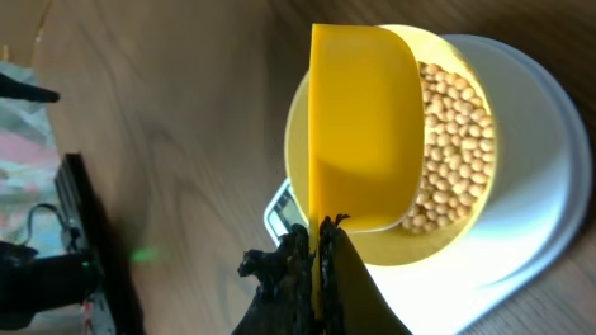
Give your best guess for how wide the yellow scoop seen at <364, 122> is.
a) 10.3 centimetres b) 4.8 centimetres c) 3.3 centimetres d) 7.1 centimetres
c)
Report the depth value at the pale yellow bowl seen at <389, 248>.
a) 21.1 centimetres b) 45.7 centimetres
a)
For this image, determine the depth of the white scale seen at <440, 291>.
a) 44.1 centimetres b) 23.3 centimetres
b)
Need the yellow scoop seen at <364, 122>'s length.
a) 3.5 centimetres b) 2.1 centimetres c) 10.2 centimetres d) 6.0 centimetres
d)
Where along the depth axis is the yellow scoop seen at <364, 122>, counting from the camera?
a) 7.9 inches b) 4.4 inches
b)
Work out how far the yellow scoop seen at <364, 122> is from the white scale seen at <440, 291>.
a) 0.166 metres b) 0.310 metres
a)
